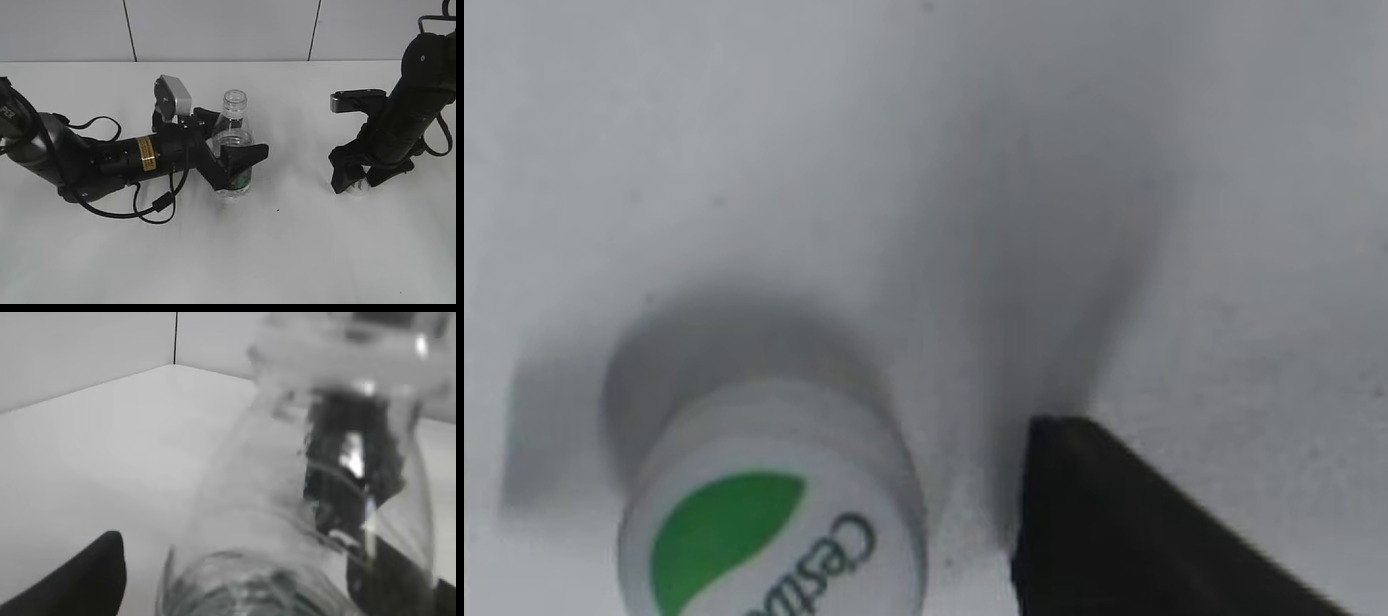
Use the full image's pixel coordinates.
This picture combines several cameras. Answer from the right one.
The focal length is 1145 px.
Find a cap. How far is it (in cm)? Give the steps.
Position in the image: (771, 575)
Endpoints: (619, 538), (923, 538)
Apparent span = 923 - 619 = 304 px
True span ~ 2.9 cm
Depth = focal length * true span / apparent span = 1145 * 2.9 / 304 = 10.9 cm
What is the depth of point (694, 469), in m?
0.105
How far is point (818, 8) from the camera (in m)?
0.102
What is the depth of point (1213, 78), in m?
0.099
